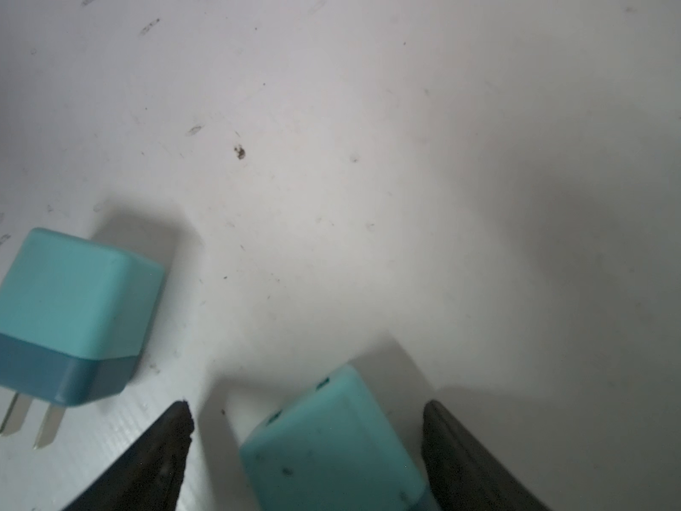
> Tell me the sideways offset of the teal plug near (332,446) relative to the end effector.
Right: 8 millimetres.
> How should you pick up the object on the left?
I should grip it by the sides of its body and avoid bending its metal prongs.
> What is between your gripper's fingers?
A teal block-shaped object with small dark spots is between my gripper's fingers.
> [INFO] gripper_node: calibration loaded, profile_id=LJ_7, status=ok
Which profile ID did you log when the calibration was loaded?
The profile ID I logged was LJ_7.
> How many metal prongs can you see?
Two.
